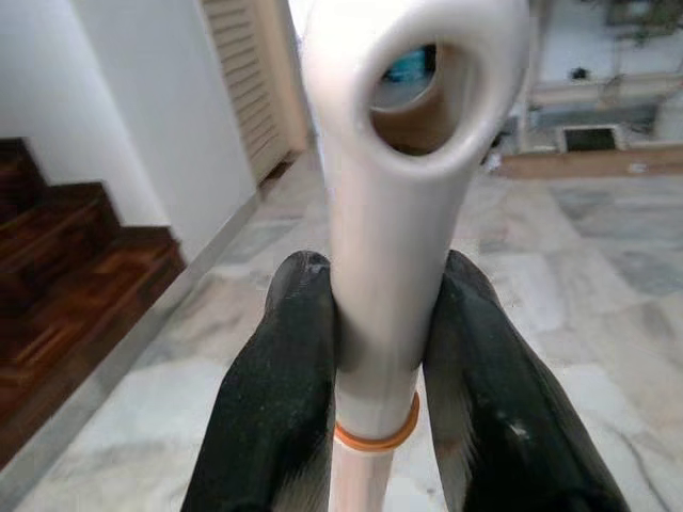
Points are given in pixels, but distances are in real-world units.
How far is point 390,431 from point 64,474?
3.878 feet

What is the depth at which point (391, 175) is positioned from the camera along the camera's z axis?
0.200ft

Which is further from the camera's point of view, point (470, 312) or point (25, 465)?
point (25, 465)

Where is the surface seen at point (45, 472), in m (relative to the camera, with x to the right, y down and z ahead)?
(-0.693, 0.500, 1.007)

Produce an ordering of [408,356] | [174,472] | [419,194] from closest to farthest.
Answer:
[419,194]
[408,356]
[174,472]

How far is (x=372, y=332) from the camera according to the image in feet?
0.27

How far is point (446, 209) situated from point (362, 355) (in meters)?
0.03

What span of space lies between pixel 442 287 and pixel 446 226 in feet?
0.06

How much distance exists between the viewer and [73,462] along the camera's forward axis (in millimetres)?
1013

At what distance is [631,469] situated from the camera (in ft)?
2.82

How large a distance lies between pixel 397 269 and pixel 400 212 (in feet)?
0.04

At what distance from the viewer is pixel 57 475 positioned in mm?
993

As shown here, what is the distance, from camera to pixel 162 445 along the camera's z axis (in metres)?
1.01

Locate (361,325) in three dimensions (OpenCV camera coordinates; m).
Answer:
(0.003, 0.013, 0.081)

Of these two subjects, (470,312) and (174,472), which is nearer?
(470,312)

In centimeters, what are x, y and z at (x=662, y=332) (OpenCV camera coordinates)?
(78.6, 19.1, 108.3)

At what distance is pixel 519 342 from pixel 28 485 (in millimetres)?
1264

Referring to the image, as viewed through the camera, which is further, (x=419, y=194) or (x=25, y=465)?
(x=25, y=465)

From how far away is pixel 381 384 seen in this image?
0.300 ft

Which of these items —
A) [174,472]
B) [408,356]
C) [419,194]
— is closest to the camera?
[419,194]

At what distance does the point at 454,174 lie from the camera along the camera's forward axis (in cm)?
6.4

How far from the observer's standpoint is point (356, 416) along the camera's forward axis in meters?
0.10

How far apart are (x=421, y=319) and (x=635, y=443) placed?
3.489 feet
